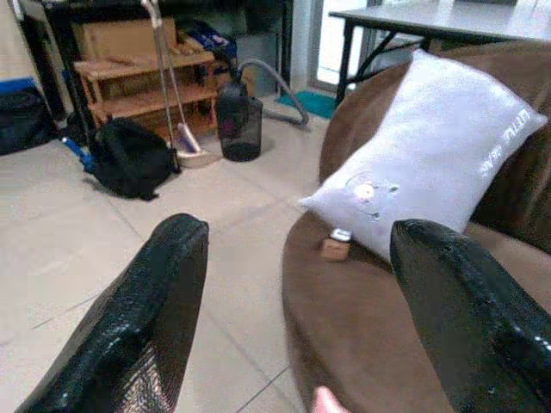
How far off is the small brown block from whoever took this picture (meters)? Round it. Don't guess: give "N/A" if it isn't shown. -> Roughly 0.62 m from the viewpoint.
